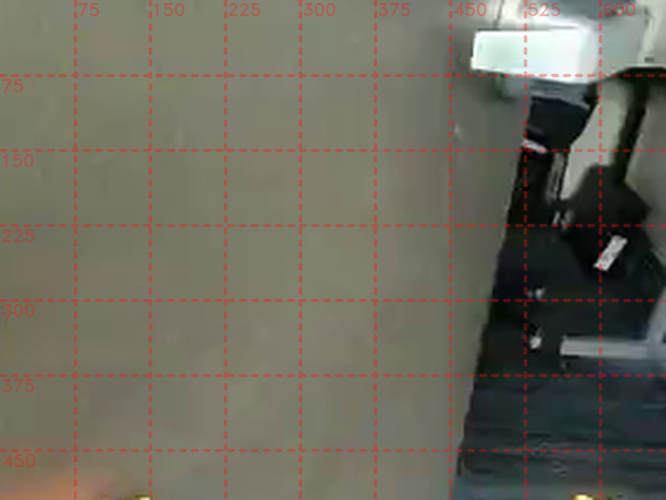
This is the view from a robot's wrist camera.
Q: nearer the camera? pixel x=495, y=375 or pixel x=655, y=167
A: Comparing how far pixel x=495, y=375 and pixel x=655, y=167 are from the camera, the nearer is pixel x=495, y=375.
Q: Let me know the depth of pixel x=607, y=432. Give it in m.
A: From the lens, pixel x=607, y=432 is about 1.49 metres away.
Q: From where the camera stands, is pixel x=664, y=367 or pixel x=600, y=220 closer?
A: Checking pixel x=664, y=367 against pixel x=600, y=220, the one with less depth is pixel x=664, y=367.
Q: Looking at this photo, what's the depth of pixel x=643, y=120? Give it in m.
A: The distance from the camera to pixel x=643, y=120 is 2.73 metres.
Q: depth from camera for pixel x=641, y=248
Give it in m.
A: Along the camera's viewing axis, pixel x=641, y=248 is 2.47 metres out.
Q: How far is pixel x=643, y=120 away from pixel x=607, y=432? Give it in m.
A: As the crow flies, pixel x=643, y=120 to pixel x=607, y=432 is 1.75 metres.
